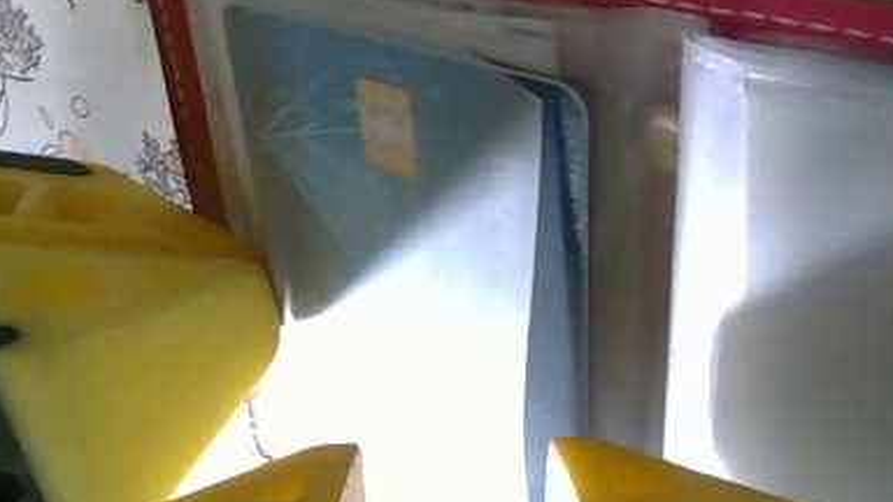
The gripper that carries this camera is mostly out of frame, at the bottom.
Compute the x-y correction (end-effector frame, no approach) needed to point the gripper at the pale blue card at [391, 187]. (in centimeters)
Shift 0.8 cm to the left and 1.7 cm up.
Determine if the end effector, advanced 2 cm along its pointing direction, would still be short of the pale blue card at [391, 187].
Yep
